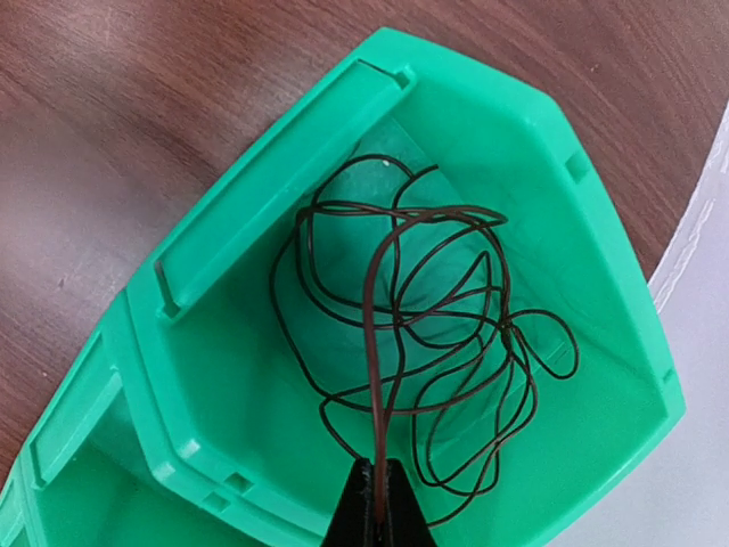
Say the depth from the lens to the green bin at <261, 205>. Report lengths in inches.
Around 4.0 in.
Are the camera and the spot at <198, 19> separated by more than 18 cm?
Nope.
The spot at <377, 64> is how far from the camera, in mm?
Around 99 mm.
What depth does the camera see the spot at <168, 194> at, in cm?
Around 13.4 cm.
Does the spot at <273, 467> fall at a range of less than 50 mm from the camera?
Nope.
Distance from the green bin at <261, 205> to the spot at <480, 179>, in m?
Around 0.070 m.
